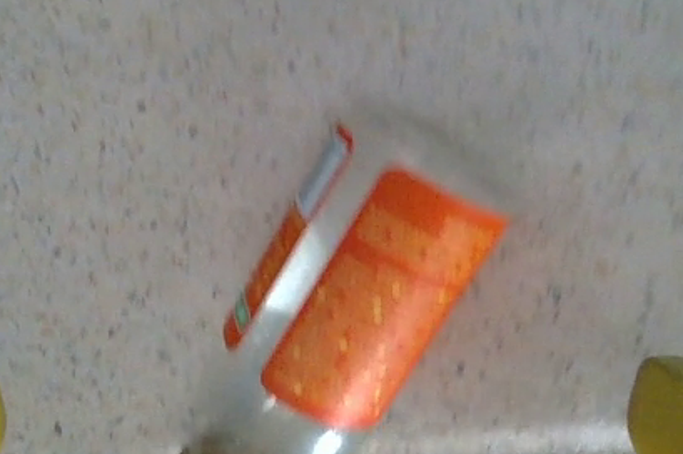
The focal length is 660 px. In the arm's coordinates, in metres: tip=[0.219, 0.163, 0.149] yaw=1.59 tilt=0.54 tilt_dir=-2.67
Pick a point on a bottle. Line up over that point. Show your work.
Bottle: pixel (369, 311)
Where the gripper would land: (392, 290)
Error right in the picture ≈ -0.006 m
Error up in the picture ≈ -0.006 m
Picture right, in the arm's axes = (cos(yaw), sin(yaw)) = (cos(1.59), sin(1.59)) = (-0.019, 1.000)
Picture up, in the arm's axes = (-sin(yaw), cos(yaw)) = (-1.000, -0.019)
Move = error right × picture right + error up × picture up = -0.006 × (-0.019, 1.000) + (-0.006) × (-1.000, -0.019) = (0.006, -0.006) m
Goal = tip + move = (0.219, 0.163) + (0.006, -0.006) = (0.225, 0.157) m
Length of the move = √(0.006² + (-0.006)²) = 0.008 m
Lined up already (within 0.02 m)? 0.008 < 0.02, so yes
